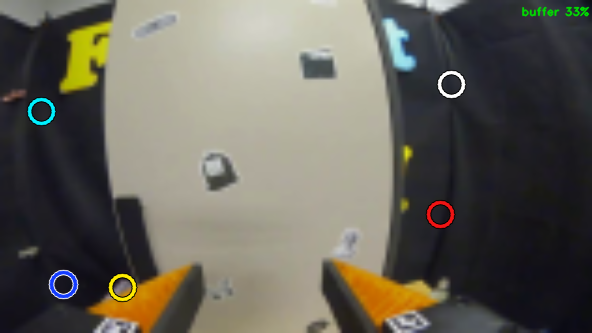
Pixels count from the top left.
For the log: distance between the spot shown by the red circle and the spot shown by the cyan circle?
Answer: 63.7 inches
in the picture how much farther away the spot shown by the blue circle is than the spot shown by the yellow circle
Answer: 5.0 inches
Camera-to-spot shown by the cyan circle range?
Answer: 21.1 inches
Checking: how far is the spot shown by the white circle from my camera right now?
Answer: 35.0 inches
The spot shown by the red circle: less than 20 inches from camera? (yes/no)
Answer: no
